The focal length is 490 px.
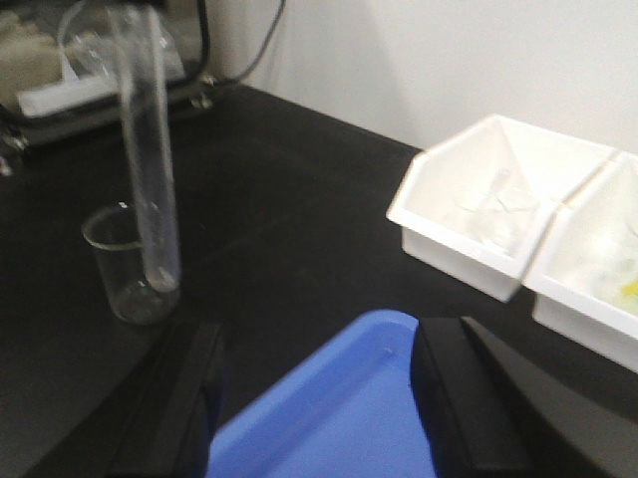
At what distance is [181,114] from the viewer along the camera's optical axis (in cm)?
96.6

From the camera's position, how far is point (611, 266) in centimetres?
53.2

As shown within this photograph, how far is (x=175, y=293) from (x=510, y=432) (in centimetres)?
46.7

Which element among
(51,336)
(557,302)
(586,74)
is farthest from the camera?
(586,74)

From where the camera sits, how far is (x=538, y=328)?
49.9cm

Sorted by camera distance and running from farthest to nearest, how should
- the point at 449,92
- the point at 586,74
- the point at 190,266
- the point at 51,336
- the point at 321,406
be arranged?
the point at 449,92 → the point at 586,74 → the point at 190,266 → the point at 51,336 → the point at 321,406

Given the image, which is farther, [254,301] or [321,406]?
[254,301]

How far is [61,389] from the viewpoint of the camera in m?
0.439

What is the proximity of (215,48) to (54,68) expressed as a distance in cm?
43.2

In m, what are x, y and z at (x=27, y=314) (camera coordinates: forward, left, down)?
(0.518, 0.305, 0.092)

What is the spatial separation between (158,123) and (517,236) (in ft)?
1.435

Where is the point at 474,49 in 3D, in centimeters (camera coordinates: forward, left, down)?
(72.1, -22.2, -25.7)

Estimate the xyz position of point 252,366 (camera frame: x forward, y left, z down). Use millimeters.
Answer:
(459, 63, 131)

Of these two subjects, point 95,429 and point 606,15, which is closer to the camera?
point 95,429

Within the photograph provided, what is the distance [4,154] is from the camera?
2.500 ft

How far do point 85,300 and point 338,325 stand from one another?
27.4cm

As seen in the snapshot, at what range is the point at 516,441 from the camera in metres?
0.077

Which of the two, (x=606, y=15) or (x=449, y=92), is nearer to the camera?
(x=606, y=15)

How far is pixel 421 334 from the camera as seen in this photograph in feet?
0.350

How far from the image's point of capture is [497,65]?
0.705 m

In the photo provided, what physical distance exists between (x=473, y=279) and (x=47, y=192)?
60.7cm

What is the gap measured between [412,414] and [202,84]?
0.800 meters

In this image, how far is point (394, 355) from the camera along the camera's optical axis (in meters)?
0.460
